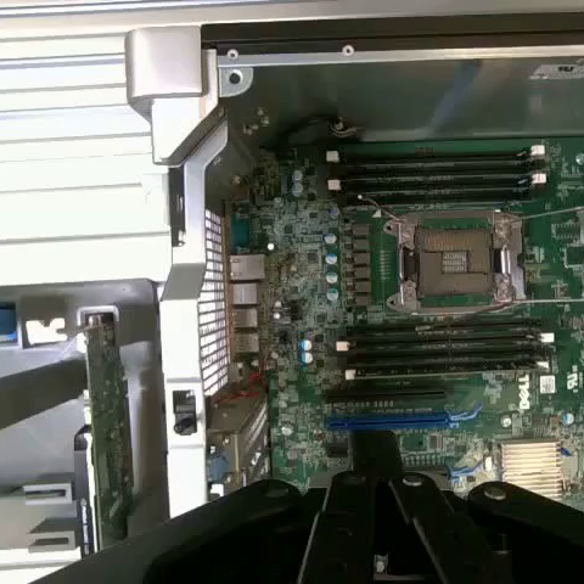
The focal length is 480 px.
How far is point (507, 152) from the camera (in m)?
0.35
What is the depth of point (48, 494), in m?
0.35
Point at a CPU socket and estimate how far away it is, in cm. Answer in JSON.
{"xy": [456, 270], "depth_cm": 35.4}
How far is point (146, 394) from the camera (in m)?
0.38
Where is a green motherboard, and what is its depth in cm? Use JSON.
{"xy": [338, 262], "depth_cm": 35.5}
